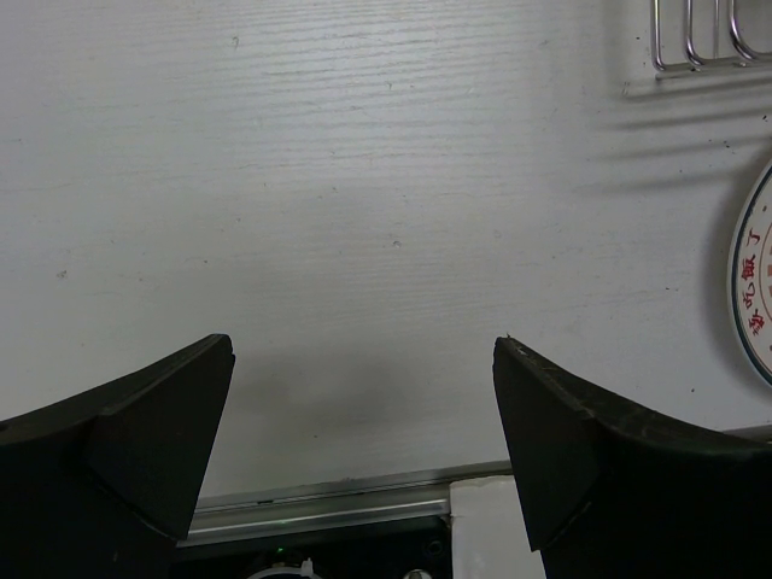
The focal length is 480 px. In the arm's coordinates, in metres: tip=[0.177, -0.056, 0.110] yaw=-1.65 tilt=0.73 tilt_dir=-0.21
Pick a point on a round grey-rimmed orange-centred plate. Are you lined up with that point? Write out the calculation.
Round grey-rimmed orange-centred plate: at (752, 244)
Spot straight below the gripper: (345, 295)
Gap right in the image ≈ 0.221 m
Gap up in the image ≈ 0.028 m
Image right, in the arm's axes = (cos(yaw), sin(yaw)) = (cos(-1.65), sin(-1.65)) = (-0.079, -0.997)
Image up, in the arm's axes = (-sin(yaw), cos(yaw)) = (0.997, -0.079)
Move = gap right × image right + gap up × image up = 0.221 × (-0.079, -0.997) + 0.028 × (0.997, -0.079) = (0.010, -0.223) m
New position = tip + move = (0.177, -0.056) + (0.010, -0.223) = (0.187, -0.279) m
Distance to move = √(0.010² + (-0.223)²) = 0.223 m
Lined up (within 0.02 m)? 0.223 ≥ 0.02, so no
